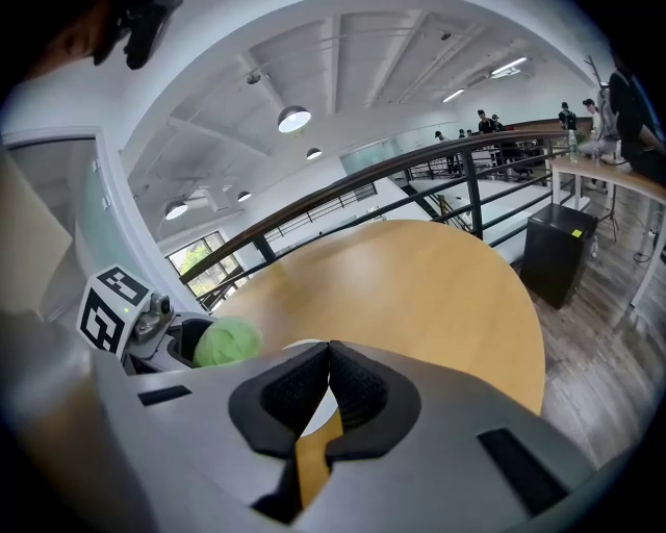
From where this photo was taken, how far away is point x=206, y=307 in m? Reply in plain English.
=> That's 4.32 meters.
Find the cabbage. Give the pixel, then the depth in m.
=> x=226, y=341, 0.15 meters
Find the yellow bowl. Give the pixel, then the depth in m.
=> No yellow bowl in view, so I can't say.
